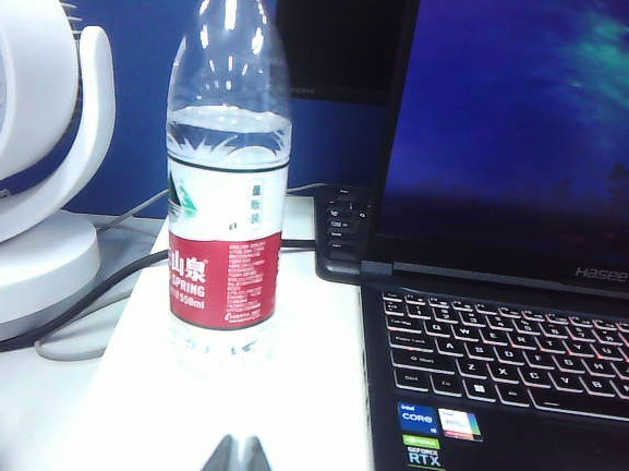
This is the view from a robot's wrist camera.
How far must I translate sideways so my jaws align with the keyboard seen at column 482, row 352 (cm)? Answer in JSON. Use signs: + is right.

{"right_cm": 12.7}

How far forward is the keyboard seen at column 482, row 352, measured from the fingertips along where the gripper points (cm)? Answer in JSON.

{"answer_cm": 17.3}

